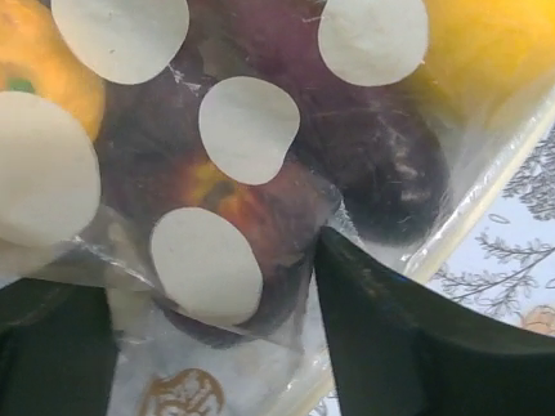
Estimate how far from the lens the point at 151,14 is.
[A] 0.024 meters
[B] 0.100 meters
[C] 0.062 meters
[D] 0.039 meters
B
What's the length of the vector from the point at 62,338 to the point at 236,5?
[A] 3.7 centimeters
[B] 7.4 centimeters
B
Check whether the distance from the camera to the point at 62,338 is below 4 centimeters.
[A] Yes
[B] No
B
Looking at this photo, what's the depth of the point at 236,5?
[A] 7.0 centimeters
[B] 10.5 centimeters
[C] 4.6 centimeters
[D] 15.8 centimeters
B
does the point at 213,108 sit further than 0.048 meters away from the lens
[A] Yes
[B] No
A
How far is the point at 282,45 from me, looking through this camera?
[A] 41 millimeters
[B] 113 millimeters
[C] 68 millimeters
B
